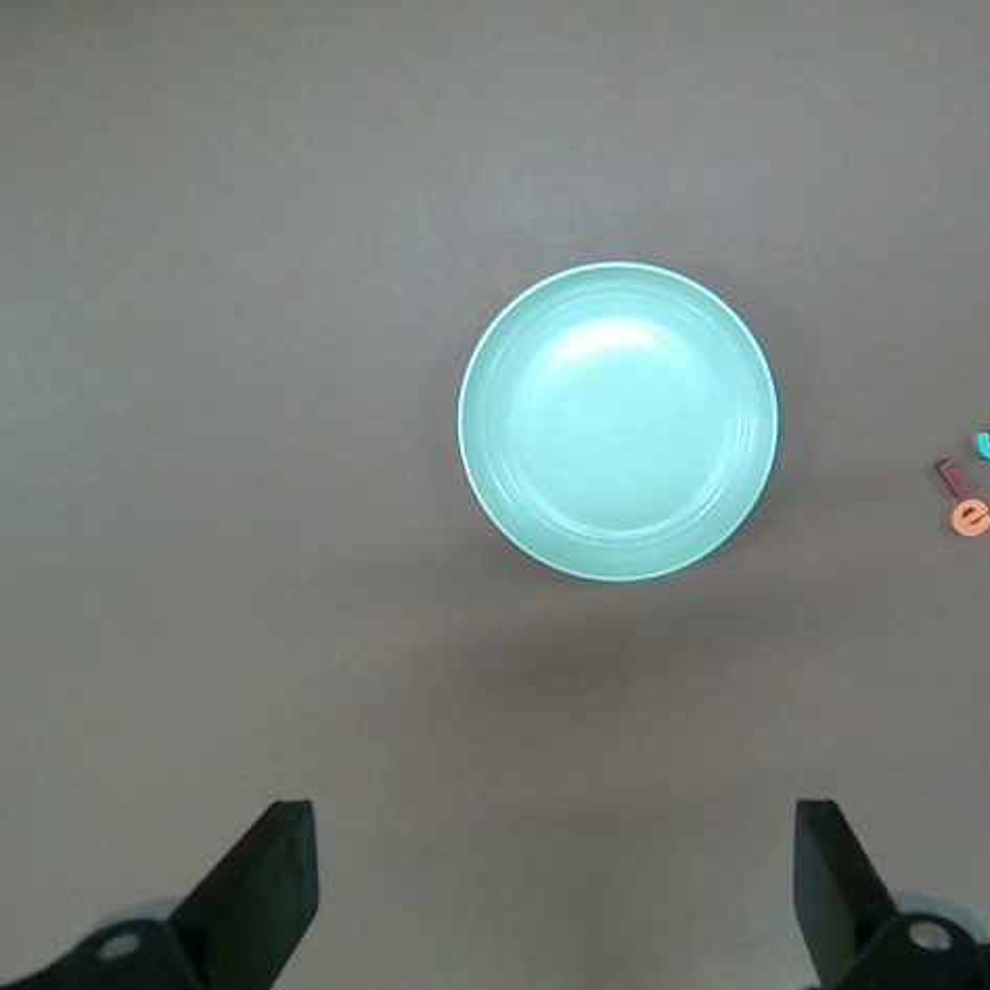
**Question:** How far forward is the plate at (618,419), measured from the fingertips along where the gripper points? No need to be exact.
**Answer:** 0.36 m

**Question:** How far must the end effector travel sideways and vertically to aim directly at the plate at (618,419)? No need to be exact.
**Answer:** 0.02 m to the right; 0.09 m up

